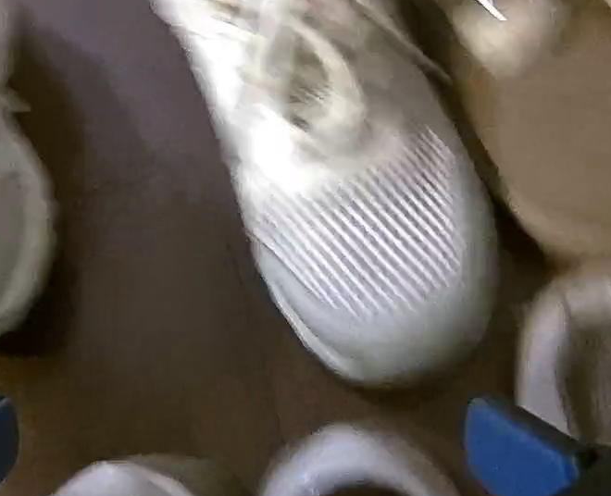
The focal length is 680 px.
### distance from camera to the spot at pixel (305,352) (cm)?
27.6

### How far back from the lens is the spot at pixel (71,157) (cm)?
32.9

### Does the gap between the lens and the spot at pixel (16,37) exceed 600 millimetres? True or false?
False.

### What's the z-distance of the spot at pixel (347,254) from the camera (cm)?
23.9

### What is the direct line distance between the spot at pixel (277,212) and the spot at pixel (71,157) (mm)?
136

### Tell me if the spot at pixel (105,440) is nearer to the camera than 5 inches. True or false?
False.

